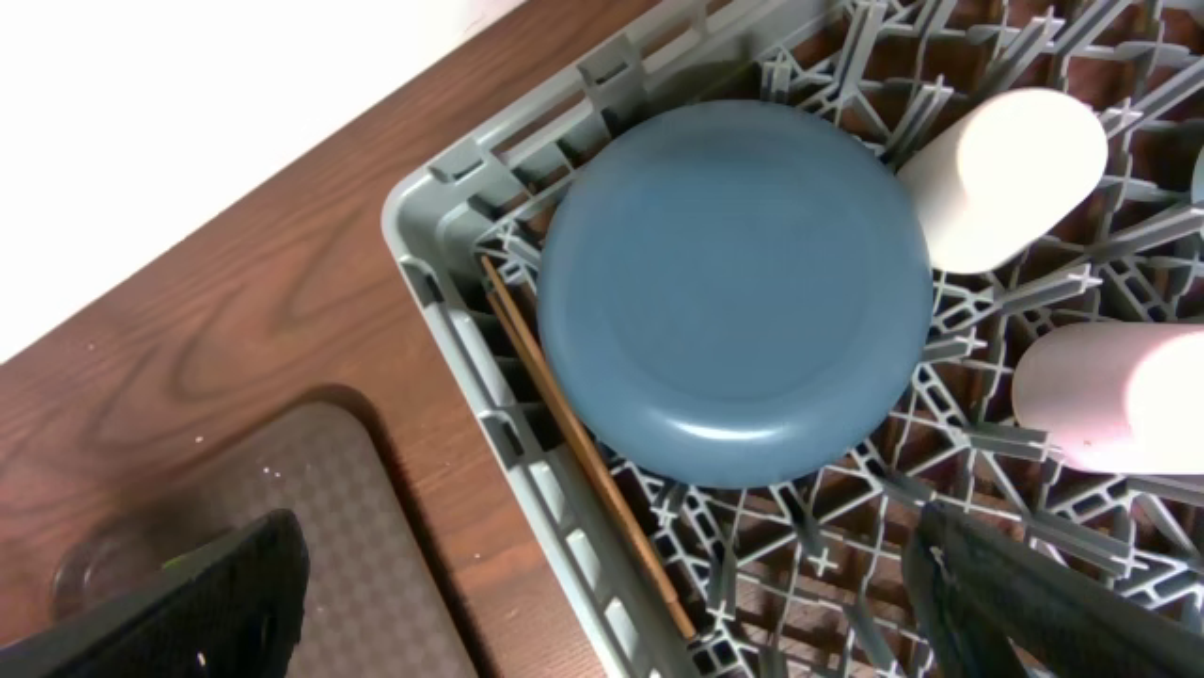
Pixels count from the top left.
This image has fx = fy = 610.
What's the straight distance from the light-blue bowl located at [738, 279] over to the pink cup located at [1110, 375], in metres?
0.16 metres
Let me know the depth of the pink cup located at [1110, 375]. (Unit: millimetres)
250 millimetres
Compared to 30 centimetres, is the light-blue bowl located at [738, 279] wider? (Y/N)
N
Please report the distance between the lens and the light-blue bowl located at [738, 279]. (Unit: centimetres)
27 centimetres
